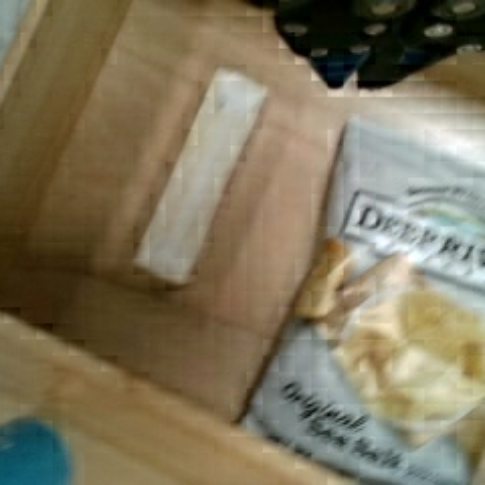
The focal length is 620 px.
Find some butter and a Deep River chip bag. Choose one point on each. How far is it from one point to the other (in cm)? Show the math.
Butter: pixel (201, 174), depth: about 33.2 cm
Deep River chip bag: pixel (429, 304), depth: about 30.9 cm
Offset in the image plane: about 13.2 cm
Depth offset = 33.2 - 30.9 = 2.3 cm
Distance = sqrt(offset in the image plane^2 + depth offset^2) = sqrt(13.2^2 + 2.3^2) = 13.4 cm
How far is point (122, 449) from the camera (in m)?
0.26
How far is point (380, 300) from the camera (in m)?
0.31
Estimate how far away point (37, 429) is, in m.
0.26
